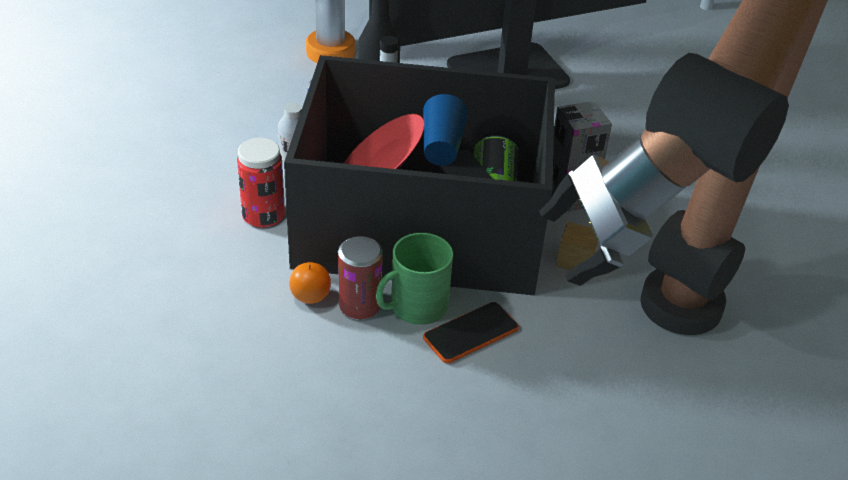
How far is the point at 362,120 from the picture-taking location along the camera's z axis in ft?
6.112

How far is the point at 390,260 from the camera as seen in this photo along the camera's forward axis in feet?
5.523

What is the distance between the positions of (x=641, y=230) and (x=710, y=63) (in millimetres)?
190

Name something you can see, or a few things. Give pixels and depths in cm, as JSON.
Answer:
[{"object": "can", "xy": [359, 277], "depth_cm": 157.8}, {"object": "phone", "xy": [470, 332], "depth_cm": 162.4}]

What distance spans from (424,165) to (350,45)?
1.301 ft

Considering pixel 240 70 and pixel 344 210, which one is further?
pixel 240 70

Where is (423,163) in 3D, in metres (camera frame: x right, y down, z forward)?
(-0.001, -0.138, 1.912)

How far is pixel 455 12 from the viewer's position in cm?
202.6

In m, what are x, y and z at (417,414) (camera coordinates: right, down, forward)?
(-0.009, 0.250, 1.511)

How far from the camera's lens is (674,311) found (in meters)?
1.641

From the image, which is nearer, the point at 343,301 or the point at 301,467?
the point at 301,467

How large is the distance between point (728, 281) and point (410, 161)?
60.5cm

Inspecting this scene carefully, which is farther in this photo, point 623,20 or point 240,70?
point 623,20

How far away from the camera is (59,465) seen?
4.655 feet

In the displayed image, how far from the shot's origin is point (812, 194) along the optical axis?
193.0cm

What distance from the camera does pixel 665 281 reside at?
5.429 ft

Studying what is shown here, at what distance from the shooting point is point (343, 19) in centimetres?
214.0

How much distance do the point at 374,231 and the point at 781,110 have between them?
28.64 inches
